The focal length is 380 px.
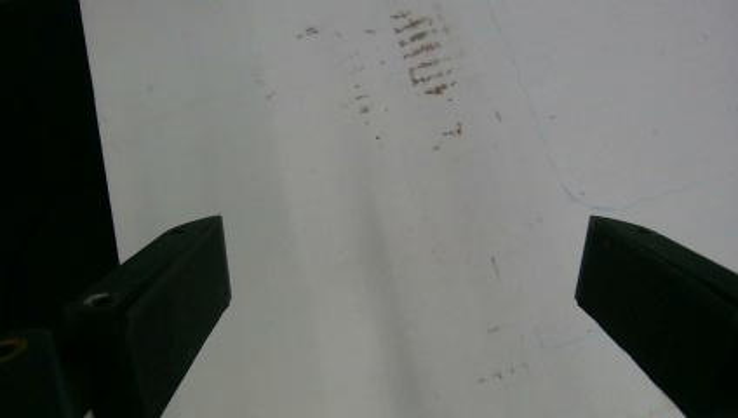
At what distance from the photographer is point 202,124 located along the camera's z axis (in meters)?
0.267

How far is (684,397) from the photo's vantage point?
6.7 cm

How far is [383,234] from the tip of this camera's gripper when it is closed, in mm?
142

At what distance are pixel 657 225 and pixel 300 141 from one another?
9.93 inches

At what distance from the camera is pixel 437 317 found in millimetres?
244

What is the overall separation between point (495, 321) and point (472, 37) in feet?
0.671

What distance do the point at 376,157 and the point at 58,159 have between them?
353 mm

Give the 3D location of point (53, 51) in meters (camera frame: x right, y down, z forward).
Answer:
(-0.333, -0.166, 0.398)

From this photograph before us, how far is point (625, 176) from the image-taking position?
0.263m

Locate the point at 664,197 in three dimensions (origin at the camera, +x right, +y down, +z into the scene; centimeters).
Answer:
(20.6, -0.7, 26.1)

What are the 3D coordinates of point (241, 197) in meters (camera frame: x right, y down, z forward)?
(-0.087, -0.007, 0.257)

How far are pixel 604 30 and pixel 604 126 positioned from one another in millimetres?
78

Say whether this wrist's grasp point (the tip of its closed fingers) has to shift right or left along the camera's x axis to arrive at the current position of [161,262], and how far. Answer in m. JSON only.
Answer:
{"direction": "left", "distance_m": 0.049}

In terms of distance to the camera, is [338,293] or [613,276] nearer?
[613,276]

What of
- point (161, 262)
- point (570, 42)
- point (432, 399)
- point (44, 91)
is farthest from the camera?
point (44, 91)

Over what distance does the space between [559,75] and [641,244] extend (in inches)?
9.56

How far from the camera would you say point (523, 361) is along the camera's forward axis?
9.42 inches

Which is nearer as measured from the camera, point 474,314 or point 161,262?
point 161,262

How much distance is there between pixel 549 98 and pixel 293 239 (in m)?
0.208

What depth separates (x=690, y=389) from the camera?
6.6cm

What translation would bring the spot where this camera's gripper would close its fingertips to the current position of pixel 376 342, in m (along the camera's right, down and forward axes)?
(-0.003, 0.079, 0.128)

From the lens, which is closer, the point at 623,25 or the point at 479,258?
the point at 479,258

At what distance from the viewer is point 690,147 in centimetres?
26.8

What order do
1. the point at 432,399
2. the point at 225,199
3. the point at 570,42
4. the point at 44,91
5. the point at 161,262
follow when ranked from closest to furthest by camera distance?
1. the point at 161,262
2. the point at 432,399
3. the point at 225,199
4. the point at 570,42
5. the point at 44,91

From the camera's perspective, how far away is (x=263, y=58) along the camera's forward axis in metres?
0.276

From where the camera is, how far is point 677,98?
10.82 inches

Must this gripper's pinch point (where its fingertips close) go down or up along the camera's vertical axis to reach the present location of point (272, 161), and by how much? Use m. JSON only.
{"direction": "up", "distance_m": 0.039}
